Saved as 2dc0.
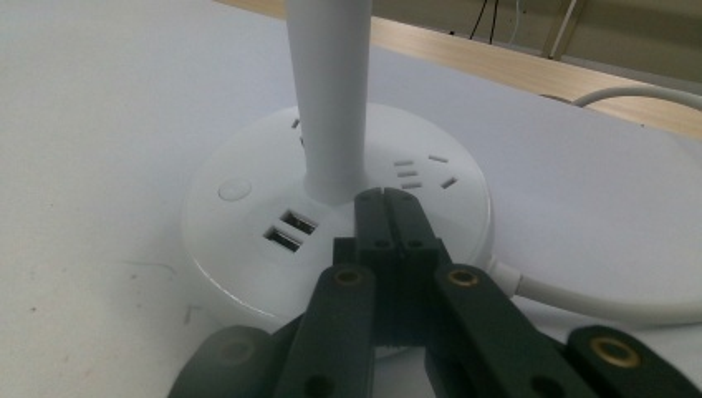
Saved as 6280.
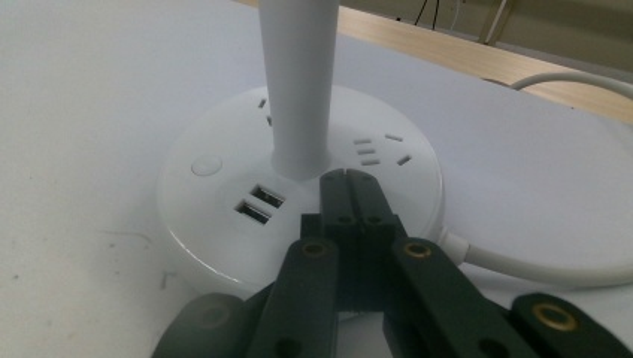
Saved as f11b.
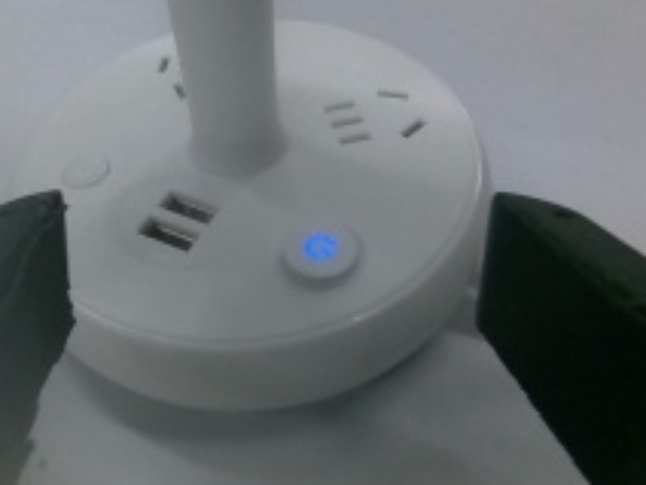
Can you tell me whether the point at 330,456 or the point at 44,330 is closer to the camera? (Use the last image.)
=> It's the point at 44,330.
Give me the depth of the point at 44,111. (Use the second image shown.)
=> 7.7 inches, roughly.
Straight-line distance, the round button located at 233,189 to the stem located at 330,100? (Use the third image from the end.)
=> They're about 2.2 inches apart.
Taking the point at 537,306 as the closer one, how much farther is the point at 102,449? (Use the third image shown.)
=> Depth difference is 1.9 inches.
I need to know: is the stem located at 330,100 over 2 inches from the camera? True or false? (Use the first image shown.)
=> true
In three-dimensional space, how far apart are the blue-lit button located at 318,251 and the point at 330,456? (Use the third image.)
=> Around 1.7 inches, point to point.
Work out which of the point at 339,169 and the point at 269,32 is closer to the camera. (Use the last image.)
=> The point at 269,32 is the nearer one.
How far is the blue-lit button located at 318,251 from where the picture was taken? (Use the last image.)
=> 5.3 inches or so.
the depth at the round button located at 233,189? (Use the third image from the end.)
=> The round button located at 233,189 sits about 5.2 inches away.
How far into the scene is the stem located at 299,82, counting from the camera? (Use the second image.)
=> Estimated at 3.7 inches.
